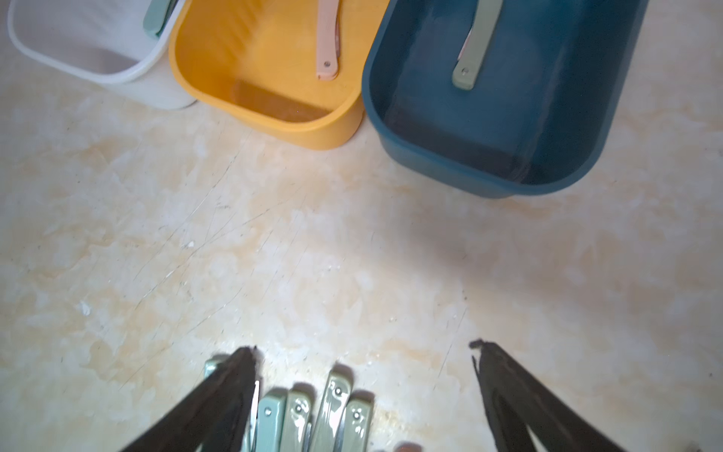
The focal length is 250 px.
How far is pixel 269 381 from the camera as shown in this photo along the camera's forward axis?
0.223 metres

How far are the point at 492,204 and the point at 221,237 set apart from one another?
0.257m

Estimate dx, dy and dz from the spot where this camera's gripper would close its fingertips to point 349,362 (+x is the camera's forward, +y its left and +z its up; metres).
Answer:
(0.124, 0.011, -0.061)

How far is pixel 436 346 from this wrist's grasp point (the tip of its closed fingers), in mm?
144

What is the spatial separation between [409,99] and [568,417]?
241 mm

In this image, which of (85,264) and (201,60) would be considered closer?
(201,60)

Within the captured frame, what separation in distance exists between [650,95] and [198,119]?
43.7 centimetres

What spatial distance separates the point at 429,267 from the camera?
8.89 inches

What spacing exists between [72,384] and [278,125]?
30.0 centimetres

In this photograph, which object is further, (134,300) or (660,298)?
(134,300)

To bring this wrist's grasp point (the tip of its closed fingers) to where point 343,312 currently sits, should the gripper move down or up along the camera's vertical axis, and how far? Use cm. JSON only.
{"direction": "down", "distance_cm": 2.3}

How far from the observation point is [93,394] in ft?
0.768

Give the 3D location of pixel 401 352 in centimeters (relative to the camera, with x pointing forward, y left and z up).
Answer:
(21.7, -3.5, -10.3)

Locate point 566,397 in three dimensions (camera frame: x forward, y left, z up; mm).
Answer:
(201, -163, -129)

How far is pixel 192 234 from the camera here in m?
0.249

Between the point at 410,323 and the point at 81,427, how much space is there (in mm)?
311

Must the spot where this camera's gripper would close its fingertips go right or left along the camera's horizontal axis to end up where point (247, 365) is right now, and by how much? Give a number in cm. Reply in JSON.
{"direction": "left", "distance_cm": 4.2}

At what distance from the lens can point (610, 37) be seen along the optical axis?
19.0 centimetres

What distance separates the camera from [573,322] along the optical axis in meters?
0.209

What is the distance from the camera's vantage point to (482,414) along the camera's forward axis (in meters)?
0.205

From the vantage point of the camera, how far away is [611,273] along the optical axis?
211mm

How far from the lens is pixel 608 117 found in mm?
164

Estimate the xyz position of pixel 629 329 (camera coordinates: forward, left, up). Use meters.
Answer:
(0.204, -0.216, -0.080)
